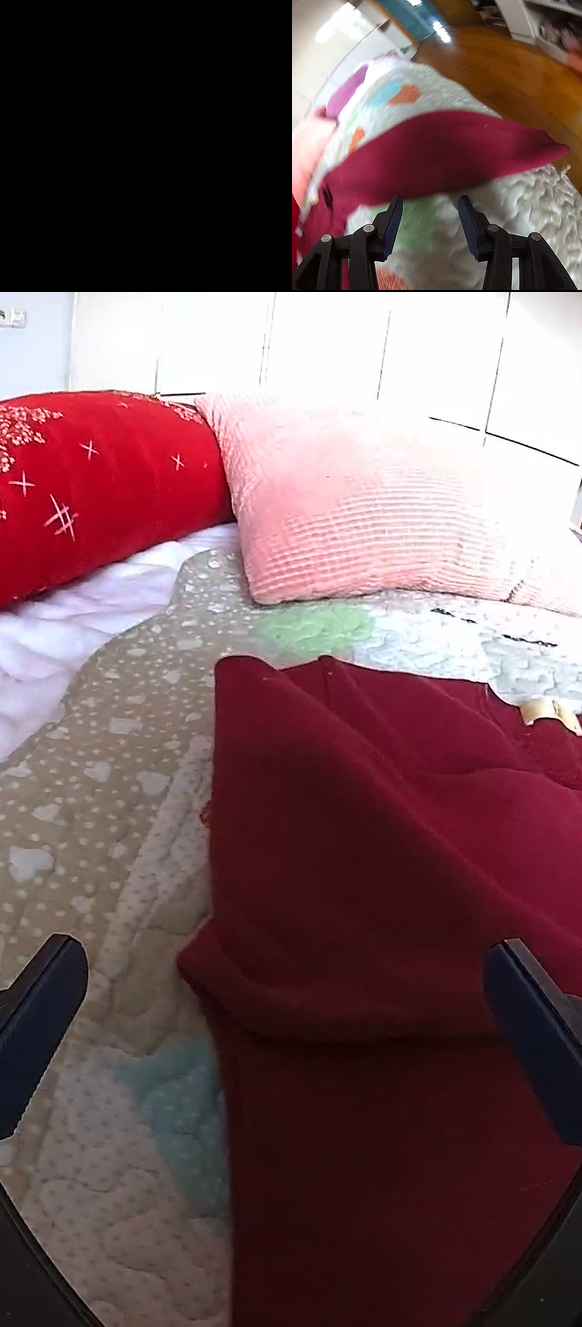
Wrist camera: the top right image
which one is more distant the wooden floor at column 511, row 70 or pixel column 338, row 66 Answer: My answer is pixel column 338, row 66.
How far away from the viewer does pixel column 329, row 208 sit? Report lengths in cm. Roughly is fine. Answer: 21 cm.
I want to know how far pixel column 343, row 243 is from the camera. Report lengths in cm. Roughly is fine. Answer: 6 cm.
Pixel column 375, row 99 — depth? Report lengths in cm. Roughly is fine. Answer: It's roughly 31 cm from the lens.
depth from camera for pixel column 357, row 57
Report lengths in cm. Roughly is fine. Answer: 143 cm.
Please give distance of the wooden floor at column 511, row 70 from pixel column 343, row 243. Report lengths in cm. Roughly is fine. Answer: Around 139 cm, point to point.
